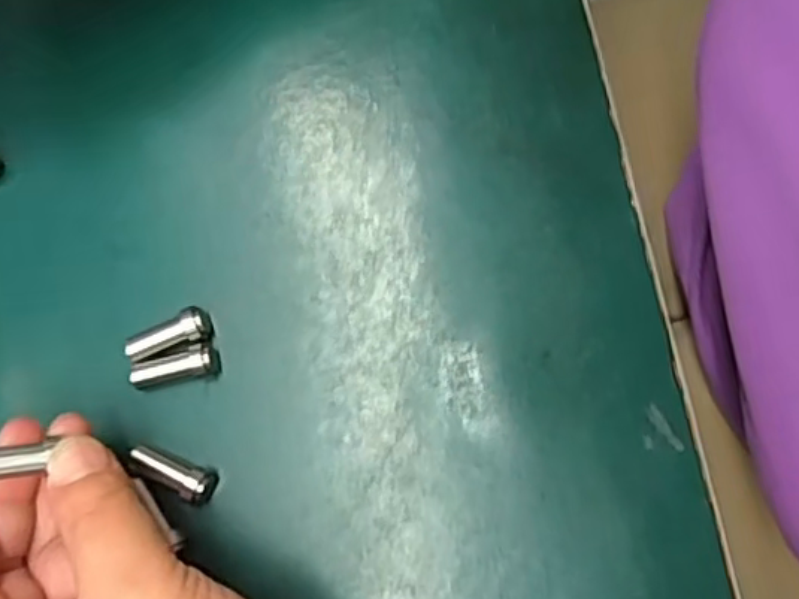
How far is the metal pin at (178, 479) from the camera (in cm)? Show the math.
Endpoints: (127, 459), (215, 492)
Real size ≈ 2.9 cm
Size in pixels = √((215 - 127)² + (492 - 459)²) = 94 px
Focal length ≈ 830 px
Distance from the camera = focal length · real size / size in pixels = 830 · 2.9 / 94 = 25.6 cm
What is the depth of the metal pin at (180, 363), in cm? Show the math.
Endpoints: (128, 377), (219, 358)
Real size ≈ 3.0 cm
Size in pixels = √((219 - 128)² + (377 - 358)²) = 93 px
Distance from the camera = focal length · real size / size in pixels = 830 · 3.0 / 93 = 26.8 cm
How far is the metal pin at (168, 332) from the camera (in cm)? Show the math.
Endpoints: (124, 349), (211, 320)
Real size ≈ 3.0 cm
Size in pixels = √((211 - 124)² + (349 - 320)²) = 92 px
Distance from the camera = focal length · real size / size in pixels = 830 · 3.0 / 92 = 27.1 cm
